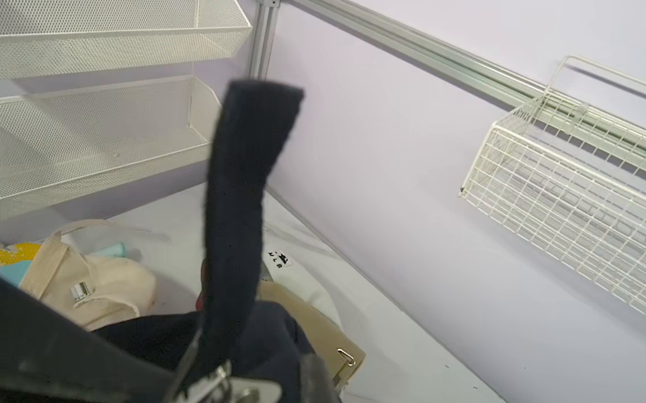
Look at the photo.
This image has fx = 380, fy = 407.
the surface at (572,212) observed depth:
0.490 meters
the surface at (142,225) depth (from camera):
0.663 meters
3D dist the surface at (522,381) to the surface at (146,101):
0.702 meters
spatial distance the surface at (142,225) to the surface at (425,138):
0.498 meters
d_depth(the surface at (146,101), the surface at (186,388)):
0.521 meters
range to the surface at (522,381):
0.610 meters
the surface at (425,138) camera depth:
0.585 meters
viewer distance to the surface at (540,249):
0.534 meters
